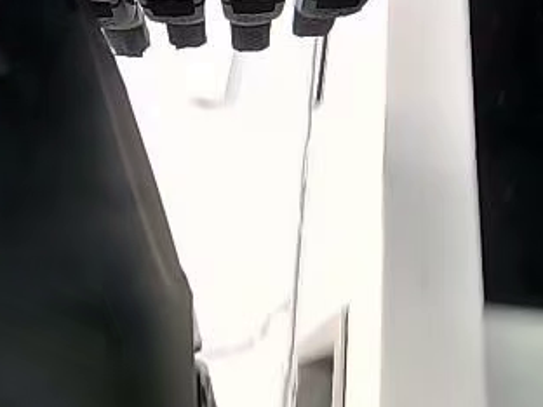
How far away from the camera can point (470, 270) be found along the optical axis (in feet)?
0.673

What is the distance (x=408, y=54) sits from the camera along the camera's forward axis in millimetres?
235

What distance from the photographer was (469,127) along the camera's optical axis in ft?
0.735

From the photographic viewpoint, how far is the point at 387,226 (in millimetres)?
212

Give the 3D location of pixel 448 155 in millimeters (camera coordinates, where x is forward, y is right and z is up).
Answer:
(220, 71, 20)

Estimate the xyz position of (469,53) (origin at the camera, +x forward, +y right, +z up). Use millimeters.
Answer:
(238, 88, 68)

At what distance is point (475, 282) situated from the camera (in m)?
0.204

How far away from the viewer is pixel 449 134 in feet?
0.731

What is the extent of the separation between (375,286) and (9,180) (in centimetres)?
17.5

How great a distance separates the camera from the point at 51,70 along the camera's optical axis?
0.054 metres

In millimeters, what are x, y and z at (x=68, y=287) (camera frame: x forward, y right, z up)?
(56, -22, -9)

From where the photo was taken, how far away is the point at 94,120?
0.058 meters

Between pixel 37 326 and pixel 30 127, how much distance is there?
21 mm

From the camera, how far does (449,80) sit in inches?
9.09

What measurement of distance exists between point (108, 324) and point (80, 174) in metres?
0.018

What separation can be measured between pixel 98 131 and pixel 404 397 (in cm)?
16.4
